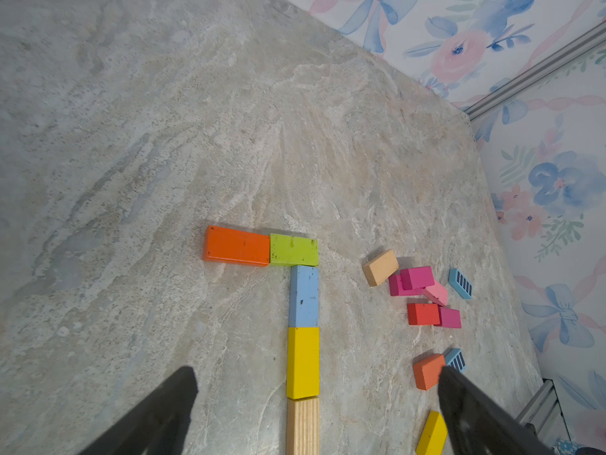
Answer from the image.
- Tell me the distance from the viewpoint to the surface at (111, 118). Use inches.
= 9.2
- Let me know the depth of the surface at (418, 158). Use inches.
= 20.3
- How far into the scene is the surface at (328, 58), counting from the camera (inches)?
= 16.9
- What's the distance between the surface at (111, 118) and the surface at (418, 158) (inches)?
= 19.6
- 51 in — is the surface at (475, 189) closer than that to the camera?
= yes
- What depth does the camera see the surface at (203, 212) at (inches)?
= 10.0
- is the surface at (318, 146) closer than 7.5 in to the camera
= no
- Please report the distance between the lens and the surface at (167, 422). Use inches.
= 3.1
